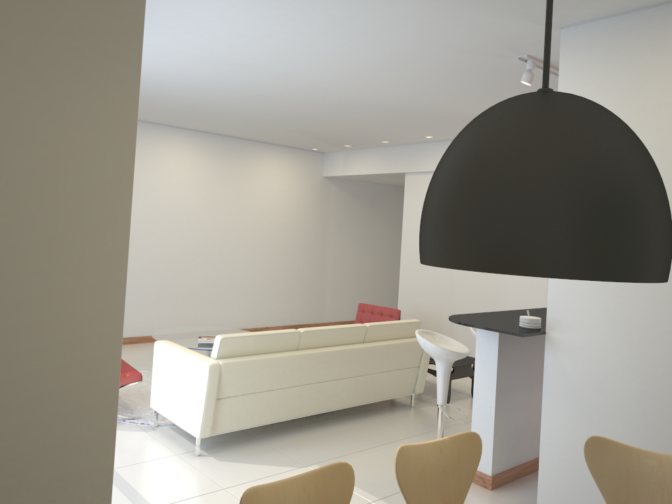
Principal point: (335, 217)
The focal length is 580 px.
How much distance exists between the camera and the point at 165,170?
28.2 ft

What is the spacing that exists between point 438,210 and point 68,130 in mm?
1526

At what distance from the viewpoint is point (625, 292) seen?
3.39 m

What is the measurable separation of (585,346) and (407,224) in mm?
5572

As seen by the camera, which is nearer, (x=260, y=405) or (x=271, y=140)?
(x=260, y=405)

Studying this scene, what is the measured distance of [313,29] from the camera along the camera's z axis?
4.11 meters

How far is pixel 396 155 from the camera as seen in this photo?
30.2ft

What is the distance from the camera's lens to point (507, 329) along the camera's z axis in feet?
12.2

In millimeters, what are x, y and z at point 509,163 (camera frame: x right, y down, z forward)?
(374, -116, 1252)

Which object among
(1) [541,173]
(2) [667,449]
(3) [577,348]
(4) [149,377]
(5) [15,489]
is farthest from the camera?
(4) [149,377]

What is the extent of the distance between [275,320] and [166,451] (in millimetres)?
5465

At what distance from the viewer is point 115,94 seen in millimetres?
2299

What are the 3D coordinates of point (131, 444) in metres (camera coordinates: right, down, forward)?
(-1.61, 1.79, 4.59)

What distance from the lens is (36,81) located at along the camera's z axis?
211 centimetres

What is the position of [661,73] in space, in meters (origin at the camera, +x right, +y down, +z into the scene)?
(1.86, -0.83, 3.32)

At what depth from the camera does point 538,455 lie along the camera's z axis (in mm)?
4571

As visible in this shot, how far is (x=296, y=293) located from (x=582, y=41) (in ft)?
24.0

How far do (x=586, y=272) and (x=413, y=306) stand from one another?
782 centimetres

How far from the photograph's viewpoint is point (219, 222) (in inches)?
362

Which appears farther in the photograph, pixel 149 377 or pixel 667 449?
pixel 149 377

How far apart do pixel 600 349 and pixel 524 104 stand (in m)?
2.64

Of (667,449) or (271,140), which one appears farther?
(271,140)

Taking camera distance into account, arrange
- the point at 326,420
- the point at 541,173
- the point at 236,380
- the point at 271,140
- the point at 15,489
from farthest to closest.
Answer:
the point at 271,140 → the point at 326,420 → the point at 236,380 → the point at 15,489 → the point at 541,173
